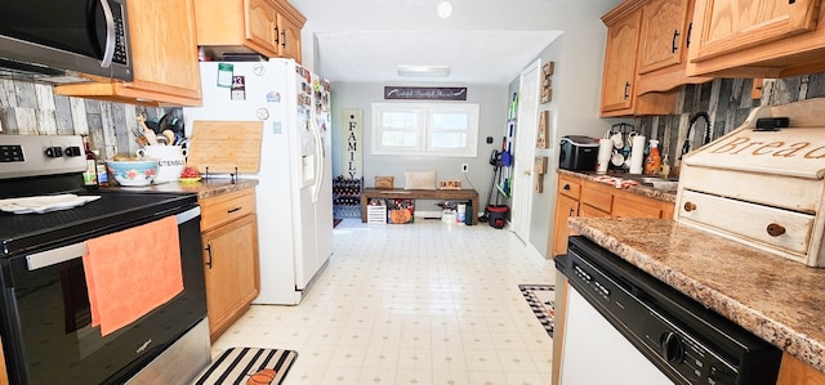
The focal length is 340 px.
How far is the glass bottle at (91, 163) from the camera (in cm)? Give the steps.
Opposite edges: (87, 135), (91, 186)
Physical size: about 26.1 cm
Size in pixels = sqrt((91 - 87)^2 + (186 - 135)^2) = 51 px
Depth = focal length * physical size / size in pixels = 340 * 26.1 / 51 = 174.0 cm
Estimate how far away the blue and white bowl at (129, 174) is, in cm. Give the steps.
Opposite edges: (107, 168), (158, 167)
Physical size: about 26.8 cm
Size in pixels = sqrt((158 - 107)^2 + (168 - 167)^2) = 51 px
Depth = focal length * physical size / size in pixels = 340 * 26.8 / 51 = 178.7 cm
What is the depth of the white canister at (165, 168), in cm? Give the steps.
Opposite edges: (136, 152), (183, 152)
Physical size: about 27.5 cm
Size in pixels = 183 - 136 = 47 px
Depth = focal length * physical size / size in pixels = 340 * 27.5 / 47 = 198.9 cm
